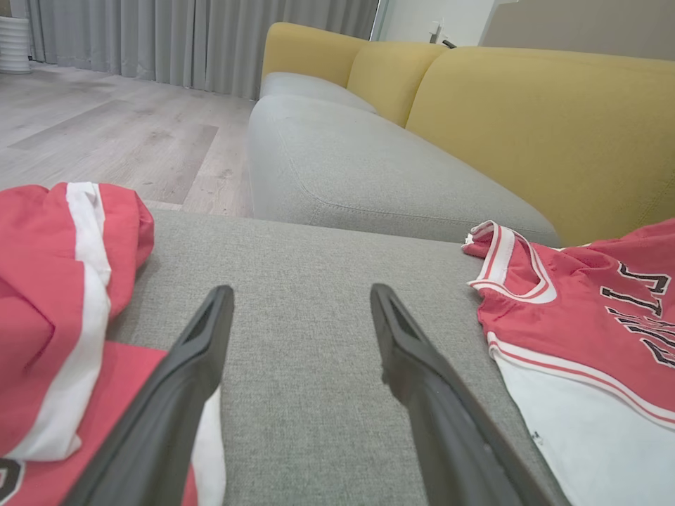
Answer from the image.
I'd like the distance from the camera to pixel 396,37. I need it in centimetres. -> Approximately 267.6 centimetres
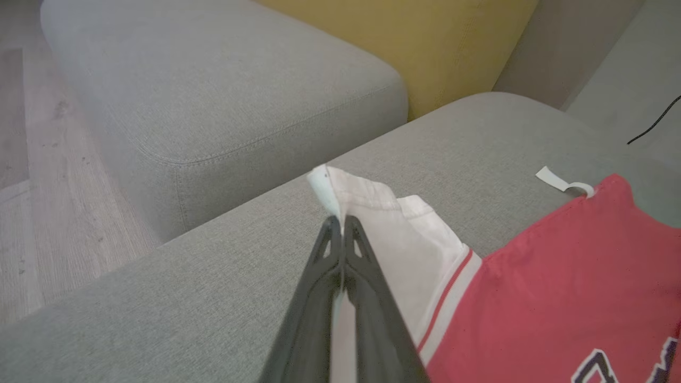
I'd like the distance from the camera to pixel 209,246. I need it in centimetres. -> Approximately 21.7 centimetres
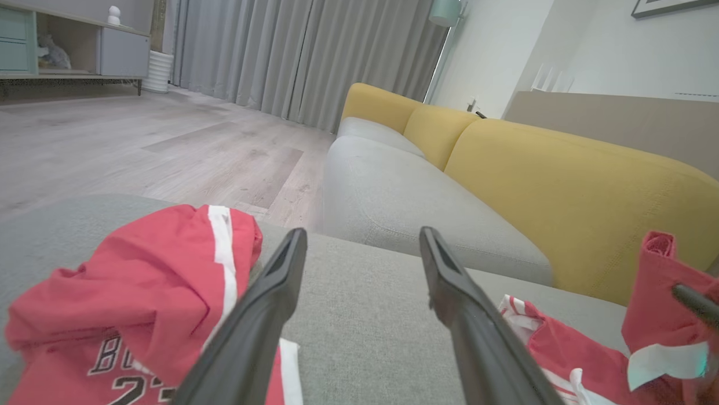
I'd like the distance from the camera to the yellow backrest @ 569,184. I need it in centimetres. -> Approximately 81.2 centimetres
